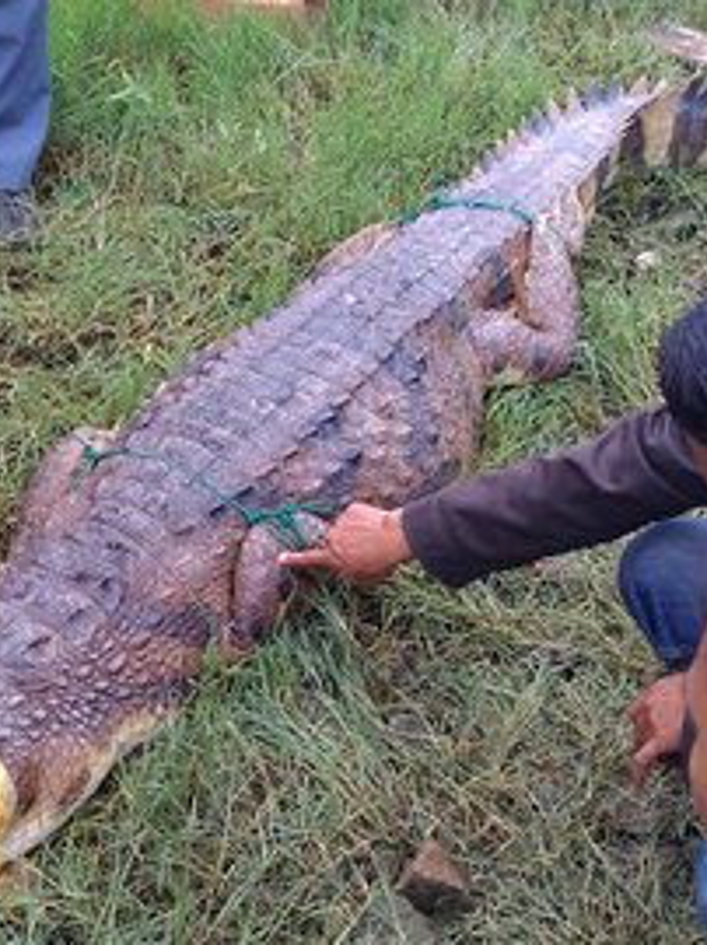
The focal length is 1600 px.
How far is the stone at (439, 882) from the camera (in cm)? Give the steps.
Edges: (413, 851), (465, 910)
Real span ~ 12.4 cm
Span in pixels = sqrt((465 - 413)**2 + (910 - 851)**2) = 79 px
Depth = focal length * real span / span in pixels = 1600 * 12.4 / 79 = 251.1 cm
